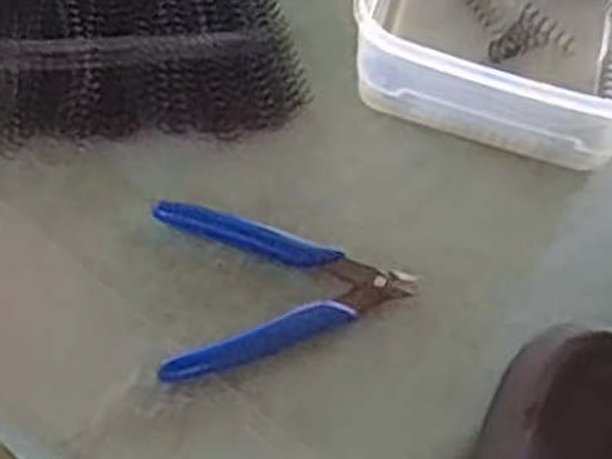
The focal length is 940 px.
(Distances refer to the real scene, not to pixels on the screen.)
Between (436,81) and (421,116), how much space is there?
0.078 ft

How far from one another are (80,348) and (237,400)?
0.07 meters

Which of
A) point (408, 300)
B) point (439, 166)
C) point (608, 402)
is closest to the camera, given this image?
point (608, 402)

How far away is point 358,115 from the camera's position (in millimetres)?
505

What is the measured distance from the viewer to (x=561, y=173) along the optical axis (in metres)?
0.50

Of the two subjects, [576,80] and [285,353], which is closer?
[285,353]

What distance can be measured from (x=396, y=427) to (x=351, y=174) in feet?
0.43

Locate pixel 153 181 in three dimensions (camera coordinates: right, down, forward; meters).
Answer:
(-0.076, -0.023, 0.466)

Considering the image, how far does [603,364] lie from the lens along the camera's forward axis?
1.370 feet

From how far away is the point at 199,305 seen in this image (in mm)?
438

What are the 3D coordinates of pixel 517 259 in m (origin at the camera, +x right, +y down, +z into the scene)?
(0.098, 0.013, 0.468)

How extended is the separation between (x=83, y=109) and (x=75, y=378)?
14.3 centimetres

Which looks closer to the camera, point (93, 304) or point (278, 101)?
point (93, 304)

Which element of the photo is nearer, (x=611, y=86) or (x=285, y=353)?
(x=285, y=353)

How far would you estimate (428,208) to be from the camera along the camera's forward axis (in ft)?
1.58

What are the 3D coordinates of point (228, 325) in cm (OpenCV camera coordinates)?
(-3.6, 4.3, 43.4)

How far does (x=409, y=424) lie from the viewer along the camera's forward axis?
421 mm

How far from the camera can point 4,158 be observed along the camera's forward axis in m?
0.46

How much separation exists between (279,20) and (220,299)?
0.17m

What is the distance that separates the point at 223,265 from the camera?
45.1cm

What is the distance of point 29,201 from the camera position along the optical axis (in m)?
0.45

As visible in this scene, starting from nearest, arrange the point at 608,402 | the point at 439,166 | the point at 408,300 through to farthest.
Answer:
the point at 608,402
the point at 408,300
the point at 439,166

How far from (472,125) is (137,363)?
205 mm
